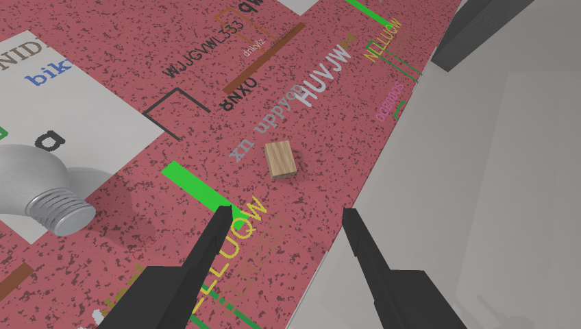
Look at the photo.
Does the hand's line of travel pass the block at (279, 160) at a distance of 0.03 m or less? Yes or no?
Yes.
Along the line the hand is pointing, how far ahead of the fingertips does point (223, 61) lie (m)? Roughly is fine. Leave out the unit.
0.17
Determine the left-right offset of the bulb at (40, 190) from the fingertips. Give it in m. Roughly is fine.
left by 0.17
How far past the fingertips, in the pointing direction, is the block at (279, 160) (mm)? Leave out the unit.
82
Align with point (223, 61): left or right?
left
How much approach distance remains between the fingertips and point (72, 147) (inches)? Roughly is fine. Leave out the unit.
3
